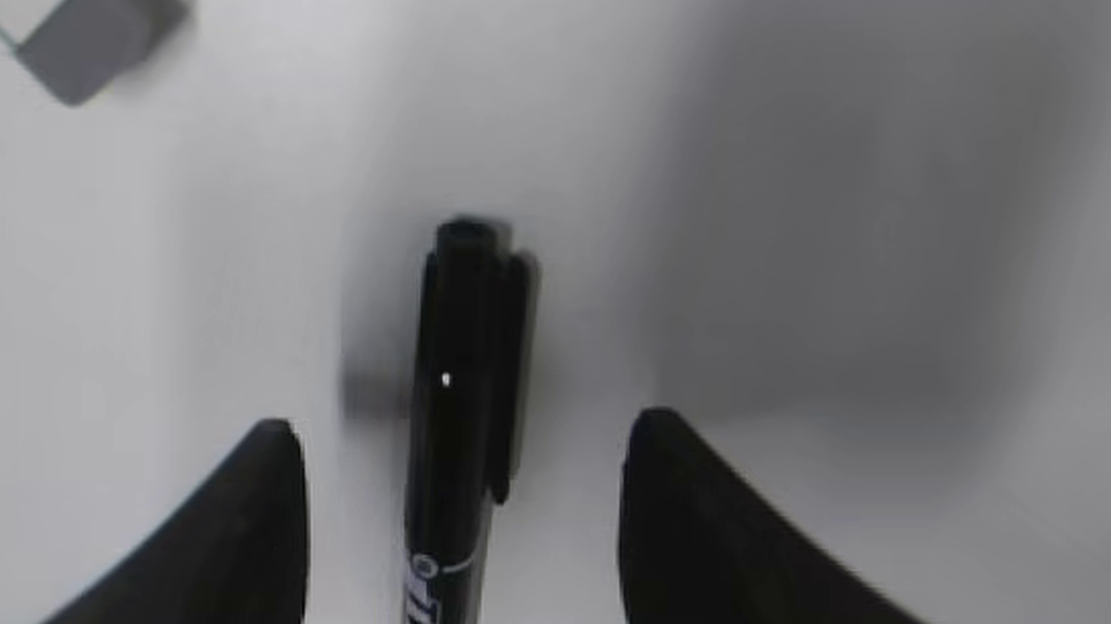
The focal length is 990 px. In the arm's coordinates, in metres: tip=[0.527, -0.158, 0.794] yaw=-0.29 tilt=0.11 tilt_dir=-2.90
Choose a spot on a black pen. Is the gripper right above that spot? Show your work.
Black pen: pixel (453, 525)
Where the gripper would land: (470, 451)
Error right in the picture ≈ -0.002 m
Error up in the picture ≈ -0.013 m
Picture right, in the arm's axes = (cos(yaw), sin(yaw)) = (cos(-0.29), sin(-0.29)) = (0.958, -0.286)
Picture up, in the arm's axes = (-sin(yaw), cos(yaw)) = (0.286, 0.958)
Move = error right · picture right + error up · picture up = -0.002 · (0.958, -0.286) + (-0.013) · (0.286, 0.958) = (-0.006, -0.012) m
New position = tip + move = (0.527, -0.158) + (-0.006, -0.012) = (0.521, -0.170) m
Length of the move = √((-0.006)² + (-0.012)²) = 0.013 m
Lined up (within 0.02 m)? 0.013 < 0.02, so yes
